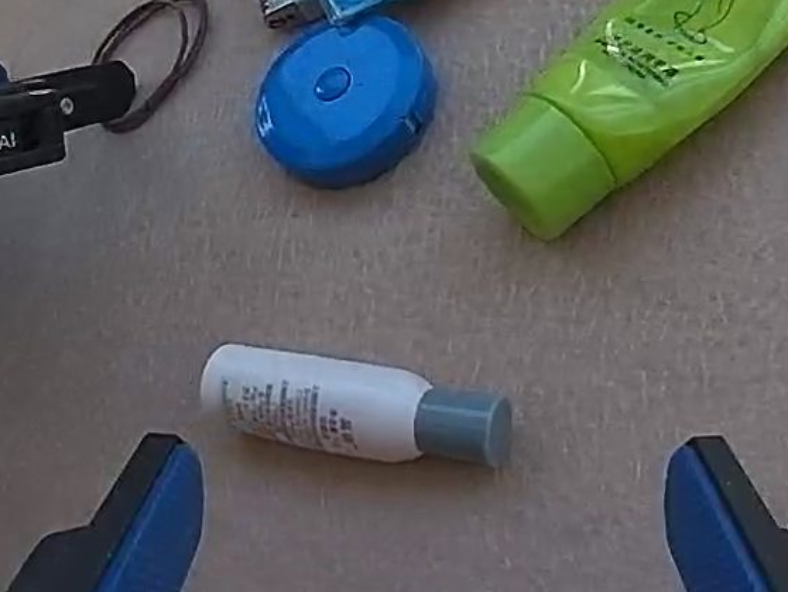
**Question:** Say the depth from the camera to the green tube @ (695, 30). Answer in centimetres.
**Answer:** 19.7

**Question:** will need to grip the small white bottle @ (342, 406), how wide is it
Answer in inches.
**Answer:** 0.8

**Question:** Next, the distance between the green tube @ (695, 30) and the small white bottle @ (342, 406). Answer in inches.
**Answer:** 4.7

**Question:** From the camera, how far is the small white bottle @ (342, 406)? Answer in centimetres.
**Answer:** 18.4

